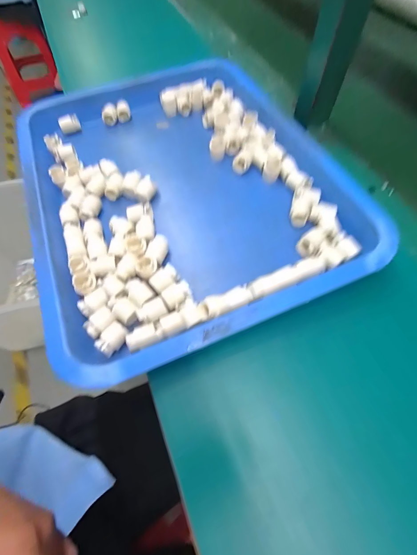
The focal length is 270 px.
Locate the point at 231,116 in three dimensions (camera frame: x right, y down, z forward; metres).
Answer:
(0.034, -0.235, 0.400)

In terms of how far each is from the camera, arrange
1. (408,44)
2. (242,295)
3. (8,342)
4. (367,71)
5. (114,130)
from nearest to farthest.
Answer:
1. (242,295)
2. (114,130)
3. (367,71)
4. (408,44)
5. (8,342)

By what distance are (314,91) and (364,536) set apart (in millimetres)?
503

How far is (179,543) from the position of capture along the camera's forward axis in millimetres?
391

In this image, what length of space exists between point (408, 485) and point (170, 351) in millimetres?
275

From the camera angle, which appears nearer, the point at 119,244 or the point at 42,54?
the point at 119,244

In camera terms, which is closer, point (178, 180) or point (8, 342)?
point (178, 180)

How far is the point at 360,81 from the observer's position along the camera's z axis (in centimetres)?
48.4

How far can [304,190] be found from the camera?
1.053 feet

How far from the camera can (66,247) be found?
0.296 m

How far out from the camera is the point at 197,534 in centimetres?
32.0

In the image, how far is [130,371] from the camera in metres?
0.216

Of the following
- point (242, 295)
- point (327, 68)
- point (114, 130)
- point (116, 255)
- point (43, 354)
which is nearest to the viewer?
point (242, 295)

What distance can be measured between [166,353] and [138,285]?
79 millimetres

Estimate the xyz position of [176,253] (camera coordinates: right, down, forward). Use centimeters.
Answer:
(-3.6, -2.7, 30.8)

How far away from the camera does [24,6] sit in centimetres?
149.4

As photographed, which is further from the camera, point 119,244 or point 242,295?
point 119,244

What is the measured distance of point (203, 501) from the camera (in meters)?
0.345

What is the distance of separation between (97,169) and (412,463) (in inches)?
19.16

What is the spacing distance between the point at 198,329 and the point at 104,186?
0.748ft

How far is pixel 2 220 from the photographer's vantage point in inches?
33.36

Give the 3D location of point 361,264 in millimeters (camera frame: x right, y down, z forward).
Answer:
(140, -12, 252)

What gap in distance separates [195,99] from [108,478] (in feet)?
1.775
